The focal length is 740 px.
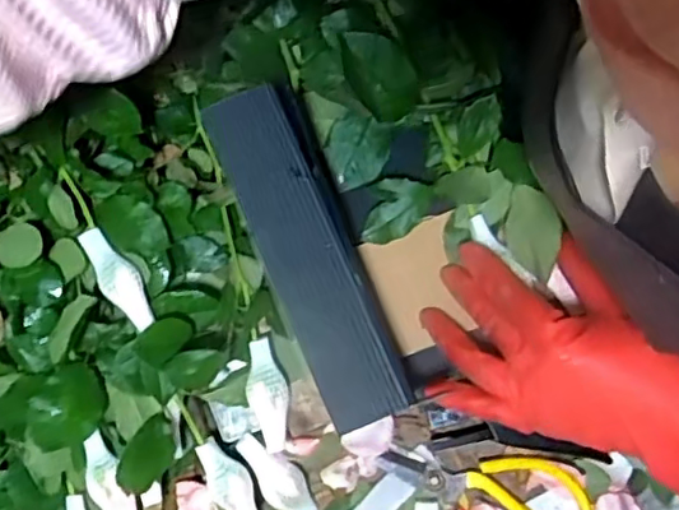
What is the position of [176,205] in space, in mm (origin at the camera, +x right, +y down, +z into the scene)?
(-122, -37, 548)

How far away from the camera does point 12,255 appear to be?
0.52 metres

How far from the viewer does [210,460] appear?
0.54 m

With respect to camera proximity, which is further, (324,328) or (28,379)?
(28,379)

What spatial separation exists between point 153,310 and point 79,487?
0.14 m

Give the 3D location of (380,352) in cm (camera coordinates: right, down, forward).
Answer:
(2.4, 5.7, 42.9)

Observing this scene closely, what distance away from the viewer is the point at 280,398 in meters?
0.55

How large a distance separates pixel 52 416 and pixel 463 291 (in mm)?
294

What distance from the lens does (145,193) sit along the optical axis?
0.54 m

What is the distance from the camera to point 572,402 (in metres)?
0.43

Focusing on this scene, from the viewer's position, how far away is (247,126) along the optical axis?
0.44 meters

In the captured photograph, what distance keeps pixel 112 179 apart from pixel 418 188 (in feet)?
0.74

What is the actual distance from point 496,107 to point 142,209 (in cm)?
26.4

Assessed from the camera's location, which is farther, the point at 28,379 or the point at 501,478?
the point at 501,478

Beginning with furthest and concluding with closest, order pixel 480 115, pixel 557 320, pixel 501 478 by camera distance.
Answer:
1. pixel 501 478
2. pixel 480 115
3. pixel 557 320

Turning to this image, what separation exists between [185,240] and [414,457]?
25.0 centimetres

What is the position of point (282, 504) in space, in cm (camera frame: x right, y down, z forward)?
(-4.4, 19.1, 56.2)

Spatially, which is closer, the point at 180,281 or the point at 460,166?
the point at 460,166

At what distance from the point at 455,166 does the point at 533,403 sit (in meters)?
0.16

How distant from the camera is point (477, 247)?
47.4 centimetres

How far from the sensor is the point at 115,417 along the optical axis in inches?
21.32

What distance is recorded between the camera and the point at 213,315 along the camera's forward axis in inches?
21.60

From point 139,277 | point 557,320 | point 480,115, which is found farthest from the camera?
point 139,277
